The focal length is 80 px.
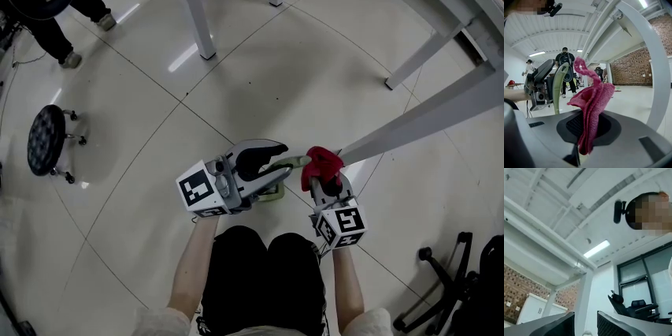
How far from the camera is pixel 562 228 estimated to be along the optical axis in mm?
2769

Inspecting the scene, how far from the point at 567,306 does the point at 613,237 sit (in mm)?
2706

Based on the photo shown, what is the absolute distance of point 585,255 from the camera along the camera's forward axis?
109.70 inches

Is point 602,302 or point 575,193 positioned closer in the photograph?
point 575,193

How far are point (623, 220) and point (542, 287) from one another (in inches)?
119.30

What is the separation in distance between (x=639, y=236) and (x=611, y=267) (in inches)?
54.80

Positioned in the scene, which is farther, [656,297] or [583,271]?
[656,297]

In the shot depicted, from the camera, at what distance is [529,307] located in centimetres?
125.0

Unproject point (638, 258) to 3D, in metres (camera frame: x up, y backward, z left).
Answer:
(-0.181, -2.622, -1.730)

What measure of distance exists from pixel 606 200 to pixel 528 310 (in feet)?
10.303

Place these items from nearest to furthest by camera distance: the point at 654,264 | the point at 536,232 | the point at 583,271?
the point at 536,232
the point at 583,271
the point at 654,264

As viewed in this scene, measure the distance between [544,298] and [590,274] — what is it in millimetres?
2230

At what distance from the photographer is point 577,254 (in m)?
0.442

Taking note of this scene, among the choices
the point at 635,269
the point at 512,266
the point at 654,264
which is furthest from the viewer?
the point at 635,269

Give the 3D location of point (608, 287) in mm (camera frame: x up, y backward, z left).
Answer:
(-1061, -2359, -650)

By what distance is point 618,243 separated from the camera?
2.835 meters

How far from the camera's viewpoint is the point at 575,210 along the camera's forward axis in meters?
2.367

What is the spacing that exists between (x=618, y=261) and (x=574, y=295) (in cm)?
204.9

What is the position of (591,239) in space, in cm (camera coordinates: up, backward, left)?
(44.6, -288.4, -12.3)

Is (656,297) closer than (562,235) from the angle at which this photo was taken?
Yes

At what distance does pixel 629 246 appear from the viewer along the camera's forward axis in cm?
275.3

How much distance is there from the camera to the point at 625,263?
9.552ft

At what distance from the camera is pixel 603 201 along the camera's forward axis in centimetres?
211.3
